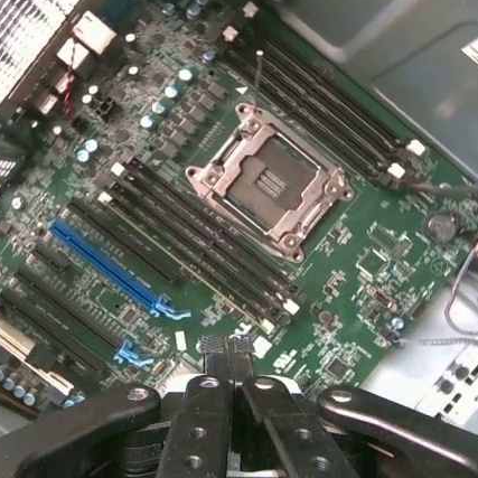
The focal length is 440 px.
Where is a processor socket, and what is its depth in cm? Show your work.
Location: (268, 181)
Opposite edges: (222, 145), (317, 222)
Size in pixels = √((317 - 222)² + (222 - 145)²) = 122 px
True size ≈ 8.4 cm
Depth = focal length · true size / size in pixels = 440 · 8.4 / 122 = 30.3 cm
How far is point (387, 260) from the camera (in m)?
0.31
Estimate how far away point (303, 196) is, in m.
0.30
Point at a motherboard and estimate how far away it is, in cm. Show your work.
Location: (205, 189)
Opposite edges: (53, 402), (334, 67)
Size in pixels = √((334 - 53)² + (402 - 67)²) = 437 px
True size ≈ 30.9 cm
Depth = focal length · true size / size in pixels = 440 · 30.9 / 437 = 31.1 cm
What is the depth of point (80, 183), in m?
0.31
